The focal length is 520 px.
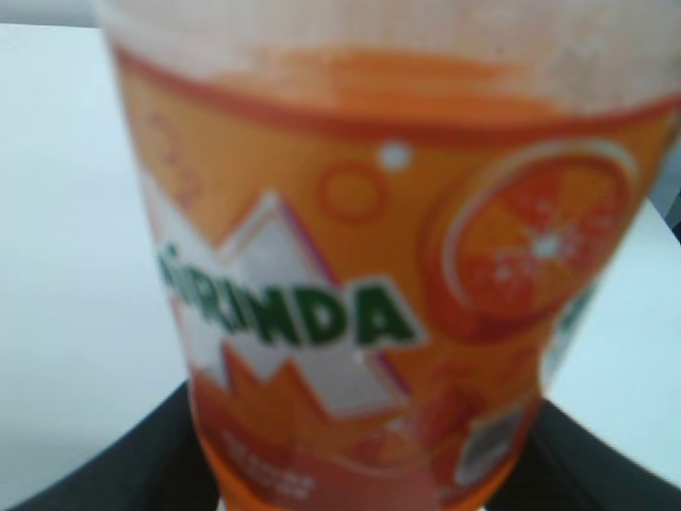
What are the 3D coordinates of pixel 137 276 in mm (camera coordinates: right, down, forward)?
(-93, 17, 241)

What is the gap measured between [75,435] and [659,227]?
0.293m

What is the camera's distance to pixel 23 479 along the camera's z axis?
166 millimetres

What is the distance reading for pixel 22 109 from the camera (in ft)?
1.158

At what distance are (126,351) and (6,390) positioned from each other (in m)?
0.041

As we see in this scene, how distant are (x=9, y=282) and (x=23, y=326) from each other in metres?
0.030

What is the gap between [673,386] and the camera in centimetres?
20.9

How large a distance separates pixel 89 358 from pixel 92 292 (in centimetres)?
3.7

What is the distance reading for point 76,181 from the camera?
29.5cm

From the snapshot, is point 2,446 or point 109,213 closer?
point 2,446

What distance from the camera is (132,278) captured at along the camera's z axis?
0.240 m

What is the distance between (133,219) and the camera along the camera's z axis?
0.273 metres

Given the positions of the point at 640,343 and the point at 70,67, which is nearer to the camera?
the point at 640,343

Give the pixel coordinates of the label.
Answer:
(372, 309)

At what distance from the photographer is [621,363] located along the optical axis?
8.52 inches

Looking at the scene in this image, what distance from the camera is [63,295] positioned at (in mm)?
229

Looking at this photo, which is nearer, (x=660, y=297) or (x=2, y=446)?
(x=2, y=446)

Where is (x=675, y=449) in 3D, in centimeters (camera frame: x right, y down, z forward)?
(11.9, 7.6, 18.8)
